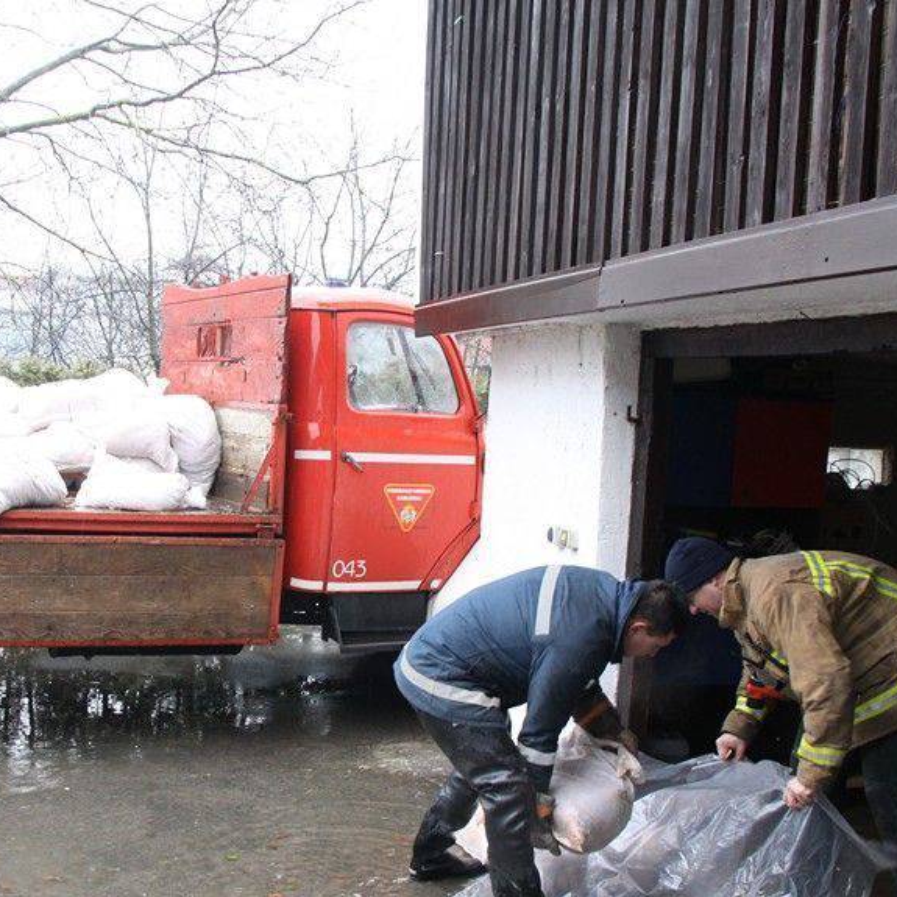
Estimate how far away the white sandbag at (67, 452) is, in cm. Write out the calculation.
Edge pixels: (35, 432), (82, 475)
Physical size ≈ 33.8 cm
Size in the image = sqrt((82 - 35)^2 + (475 - 432)^2) = 64 px
Focal length ≈ 1230 px
Distance from the camera = focal length * physical size / size in the image = 1230 * 33.8 / 64 = 649.6 cm
